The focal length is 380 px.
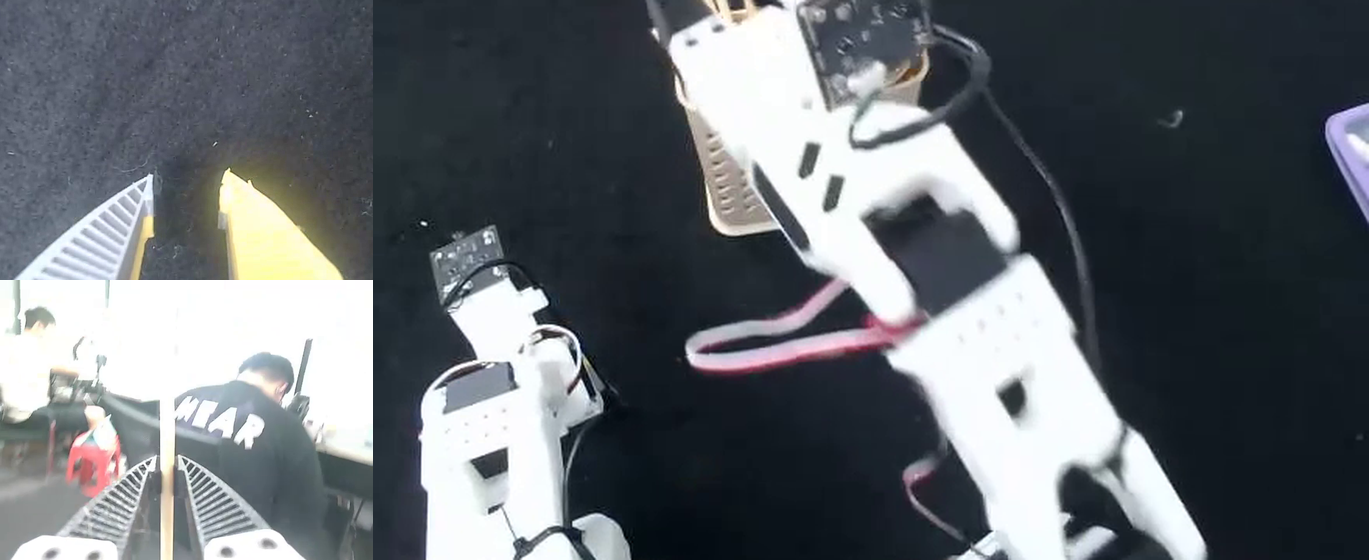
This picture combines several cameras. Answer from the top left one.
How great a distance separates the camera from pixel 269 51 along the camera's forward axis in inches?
5.06

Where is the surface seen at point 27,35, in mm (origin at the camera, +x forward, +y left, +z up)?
(124, 52, 34)

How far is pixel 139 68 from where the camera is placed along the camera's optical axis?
0.417ft

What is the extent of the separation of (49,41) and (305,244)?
9.9 cm

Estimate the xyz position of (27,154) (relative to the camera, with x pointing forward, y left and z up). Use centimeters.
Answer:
(13.0, 5.4, -0.5)

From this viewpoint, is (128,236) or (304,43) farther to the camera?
(304,43)

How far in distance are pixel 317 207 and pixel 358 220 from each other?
0.057 ft

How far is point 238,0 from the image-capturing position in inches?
4.92

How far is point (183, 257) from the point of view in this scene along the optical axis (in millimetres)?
139

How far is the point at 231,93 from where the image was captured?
131mm

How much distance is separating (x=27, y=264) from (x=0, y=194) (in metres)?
0.027

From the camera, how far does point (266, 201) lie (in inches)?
4.46

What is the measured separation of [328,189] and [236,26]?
0.224 ft

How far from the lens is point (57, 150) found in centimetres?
13.1

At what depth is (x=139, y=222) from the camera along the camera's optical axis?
10.8 cm

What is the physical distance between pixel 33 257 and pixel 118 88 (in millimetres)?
67

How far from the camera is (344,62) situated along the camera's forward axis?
0.429 ft

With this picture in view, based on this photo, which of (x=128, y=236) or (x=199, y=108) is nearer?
(x=128, y=236)

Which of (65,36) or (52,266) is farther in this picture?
(65,36)

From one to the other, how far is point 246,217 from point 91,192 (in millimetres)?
57

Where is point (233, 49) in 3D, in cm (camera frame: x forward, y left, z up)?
(12.8, -1.6, 3.1)
